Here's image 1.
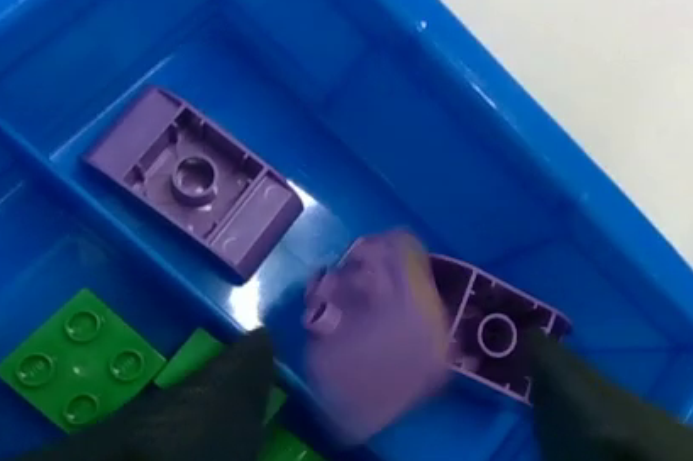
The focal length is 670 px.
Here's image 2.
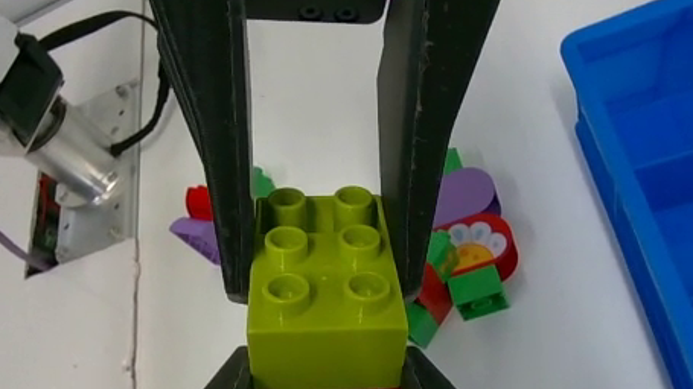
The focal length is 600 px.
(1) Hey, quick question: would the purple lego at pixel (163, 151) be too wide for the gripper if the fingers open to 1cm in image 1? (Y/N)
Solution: Y
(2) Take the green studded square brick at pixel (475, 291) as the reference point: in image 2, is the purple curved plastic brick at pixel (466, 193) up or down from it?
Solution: Up
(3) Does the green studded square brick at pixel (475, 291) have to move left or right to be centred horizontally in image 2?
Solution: Left
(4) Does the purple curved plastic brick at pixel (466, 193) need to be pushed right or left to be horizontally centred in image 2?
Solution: Left
